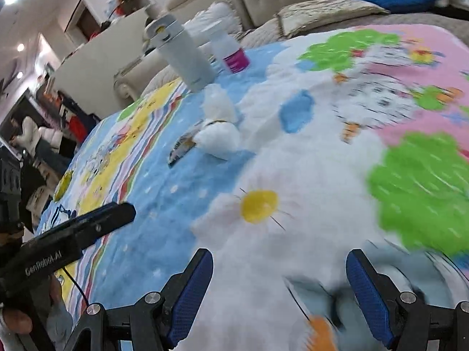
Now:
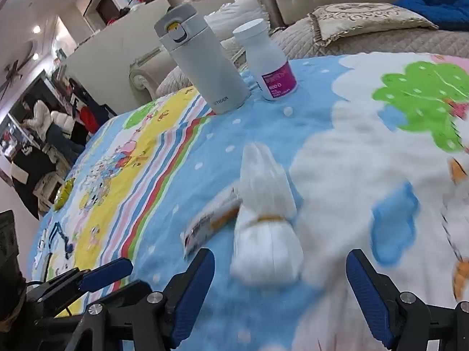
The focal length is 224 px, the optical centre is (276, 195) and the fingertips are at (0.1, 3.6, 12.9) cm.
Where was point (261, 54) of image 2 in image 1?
[223, 43]
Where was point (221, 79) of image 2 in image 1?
[196, 67]
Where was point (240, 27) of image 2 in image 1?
[208, 26]
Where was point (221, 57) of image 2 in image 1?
[196, 51]
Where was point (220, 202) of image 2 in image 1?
[193, 126]
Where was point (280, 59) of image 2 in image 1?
[236, 46]
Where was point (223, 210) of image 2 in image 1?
[195, 130]
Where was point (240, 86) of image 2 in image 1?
[210, 71]
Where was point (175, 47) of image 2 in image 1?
[162, 44]
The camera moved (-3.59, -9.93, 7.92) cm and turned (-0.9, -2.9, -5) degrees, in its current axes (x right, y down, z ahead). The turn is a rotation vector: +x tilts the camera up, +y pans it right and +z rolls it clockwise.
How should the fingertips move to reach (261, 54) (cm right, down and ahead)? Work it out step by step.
Same point in image 1: (223, 43)
Lens distortion: too large to triangulate
Depth ≈ 22.3 cm
Right of the camera ≈ -1.8 cm
Down from the camera ≈ -16.6 cm
From the fingertips = (right, down, depth) − fingertips = (-1.8, -16.6, 22.3) − (0.1, 3.6, 12.9) = (-1.9, -20.2, 9.4) cm
If I closed now, would that point be between the fingertips? no
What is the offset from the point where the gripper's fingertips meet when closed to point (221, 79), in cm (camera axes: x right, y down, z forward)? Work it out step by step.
Same point in image 1: (196, 67)
Lens distortion: too large to triangulate
Depth ≈ 26.1 cm
Right of the camera ≈ -7.3 cm
Down from the camera ≈ -15.4 cm
From the fingertips = (right, down, depth) − fingertips = (-7.3, -15.4, 26.1) − (0.1, 3.6, 12.9) = (-7.4, -19.0, 13.2) cm
If I closed now, would that point be between the fingertips? no
